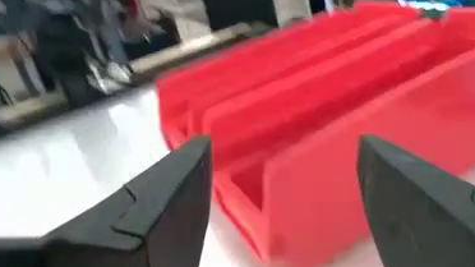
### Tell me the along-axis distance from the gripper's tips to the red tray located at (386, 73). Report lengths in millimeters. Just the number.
275

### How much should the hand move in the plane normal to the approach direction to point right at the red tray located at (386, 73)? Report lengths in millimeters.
118 to the right; 75 down

